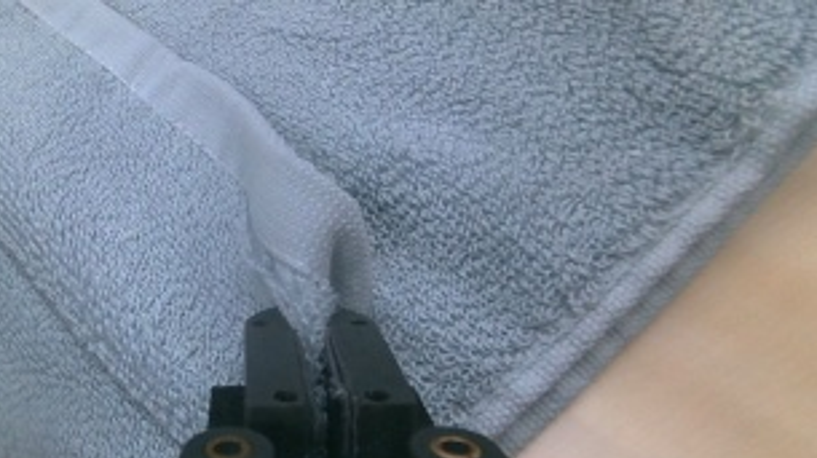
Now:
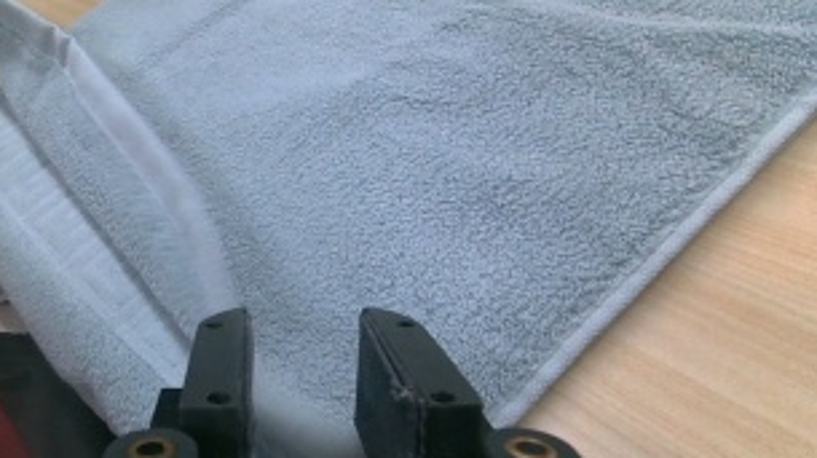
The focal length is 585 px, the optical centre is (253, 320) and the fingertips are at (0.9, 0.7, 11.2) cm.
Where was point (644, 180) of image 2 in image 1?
[593, 185]
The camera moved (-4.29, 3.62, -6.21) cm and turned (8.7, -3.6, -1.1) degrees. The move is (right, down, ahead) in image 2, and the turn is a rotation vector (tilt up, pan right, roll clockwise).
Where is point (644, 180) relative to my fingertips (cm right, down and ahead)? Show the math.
In image 1: (593, 185)
Lens distortion: small
Without the rotation = (593, 185) rotated by (-8.7, 3.6, 1.1) degrees = (637, 280)
Parallax in y = 280 - 180 = 100 px
Pixels from centre = 280 - 320 = -40 px
Depth = (focal length * move down - pixels from centre * move ahead) / parallax = (585 * 3.62 - (-40) * (-6.21)) / 100 = (2117.7 - 248.4) / 100 = 1869.3 / 100 = 18.7 cm
Right of the camera = (x - centre x) * depth / focal length = (644 - 253) * 18.7 / 585 = 12.5 cm
Down from the camera = (y - centre y) * depth / focal length = (180 - 320) * 18.7 / 585 = -4.5 cm
From the fingertips = (right, down, depth) - fingertips = (12.5, -4.5, 18.7) - (0.9, 0.7, 11.2) = (11.6, -5.2, 7.5) cm
Is that point where the fingertips would close? no
